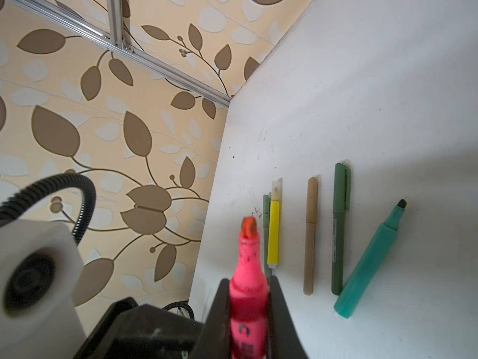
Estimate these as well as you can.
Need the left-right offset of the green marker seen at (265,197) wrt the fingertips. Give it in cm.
My estimate is 4 centimeters to the right.
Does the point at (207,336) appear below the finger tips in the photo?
Yes.
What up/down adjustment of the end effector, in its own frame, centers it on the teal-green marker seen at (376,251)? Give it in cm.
Go 5 centimeters down.
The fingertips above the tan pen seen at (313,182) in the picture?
No.
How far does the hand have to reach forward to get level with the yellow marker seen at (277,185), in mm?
250 millimeters ahead.
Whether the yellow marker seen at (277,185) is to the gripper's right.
yes
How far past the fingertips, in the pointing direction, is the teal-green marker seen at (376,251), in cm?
I'd say 8 centimeters.
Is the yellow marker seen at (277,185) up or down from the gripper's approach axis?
It's down.
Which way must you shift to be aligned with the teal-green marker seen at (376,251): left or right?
It's right for the teal-green marker seen at (376,251).
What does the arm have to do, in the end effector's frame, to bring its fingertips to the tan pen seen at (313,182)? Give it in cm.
Shift 9 centimeters to the right, 4 centimeters down and 18 centimeters forward.
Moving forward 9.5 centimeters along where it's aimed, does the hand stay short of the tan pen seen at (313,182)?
yes
